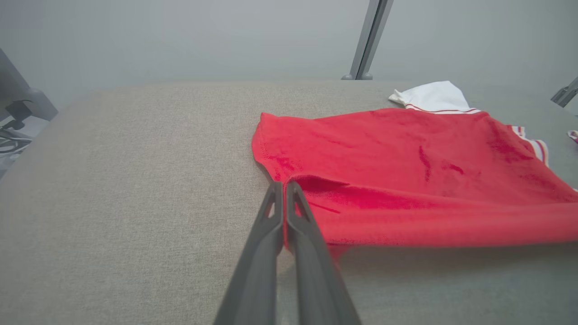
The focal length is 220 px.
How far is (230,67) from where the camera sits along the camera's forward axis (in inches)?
25.87

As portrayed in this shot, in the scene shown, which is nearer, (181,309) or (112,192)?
(181,309)

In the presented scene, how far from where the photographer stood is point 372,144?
0.305 meters

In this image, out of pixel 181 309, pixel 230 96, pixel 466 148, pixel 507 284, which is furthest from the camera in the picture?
pixel 230 96

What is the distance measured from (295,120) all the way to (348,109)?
0.108 meters

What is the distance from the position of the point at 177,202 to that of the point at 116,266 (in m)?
0.078

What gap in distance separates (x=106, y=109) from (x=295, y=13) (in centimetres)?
51.1

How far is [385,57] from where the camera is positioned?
0.723 m

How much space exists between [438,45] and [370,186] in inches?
29.26

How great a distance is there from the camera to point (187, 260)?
0.203 metres

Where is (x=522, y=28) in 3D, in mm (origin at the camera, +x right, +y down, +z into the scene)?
(781, -481, 677)

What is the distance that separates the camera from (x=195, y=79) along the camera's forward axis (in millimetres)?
671

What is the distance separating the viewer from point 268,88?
1.337 ft

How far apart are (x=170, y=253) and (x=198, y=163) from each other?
11.2cm

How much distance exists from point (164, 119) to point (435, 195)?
15.14 inches

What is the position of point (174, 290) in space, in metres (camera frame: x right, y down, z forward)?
(-0.100, 0.104, 0.188)

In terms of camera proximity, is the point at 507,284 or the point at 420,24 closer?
the point at 507,284

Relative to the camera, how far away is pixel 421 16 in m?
0.633

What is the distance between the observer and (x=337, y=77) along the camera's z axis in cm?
74.1

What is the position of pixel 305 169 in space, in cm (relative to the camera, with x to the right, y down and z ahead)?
(1.9, -0.3, 26.8)

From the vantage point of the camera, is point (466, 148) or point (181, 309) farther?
point (466, 148)

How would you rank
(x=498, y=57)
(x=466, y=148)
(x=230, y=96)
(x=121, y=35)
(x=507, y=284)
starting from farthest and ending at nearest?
(x=498, y=57), (x=121, y=35), (x=230, y=96), (x=466, y=148), (x=507, y=284)

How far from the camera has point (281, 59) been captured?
2.185 ft
